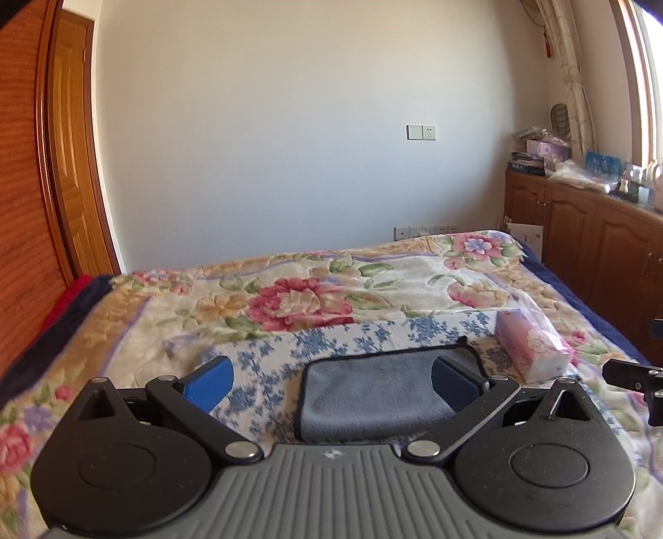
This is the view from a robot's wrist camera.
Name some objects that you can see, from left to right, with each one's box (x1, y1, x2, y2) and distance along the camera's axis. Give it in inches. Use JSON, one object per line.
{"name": "gray cloth", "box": [299, 350, 455, 442], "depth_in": 16.7}
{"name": "white wall socket", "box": [394, 227, 409, 241], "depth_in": 68.5}
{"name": "white wall socket", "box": [422, 126, 436, 141], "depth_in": 59.0}
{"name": "white wall socket", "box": [422, 225, 436, 236], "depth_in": 68.7}
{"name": "pink tissue box", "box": [495, 310, 573, 384], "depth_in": 15.3}
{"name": "wooden door", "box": [505, 172, 544, 225], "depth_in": 58.1}
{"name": "book", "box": [508, 161, 545, 177], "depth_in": 59.7}
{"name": "clear plastic bag", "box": [513, 126, 570, 151], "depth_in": 50.3}
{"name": "purple box", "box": [526, 140, 571, 171], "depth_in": 49.7}
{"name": "wooden door", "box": [543, 185, 597, 298], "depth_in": 44.7}

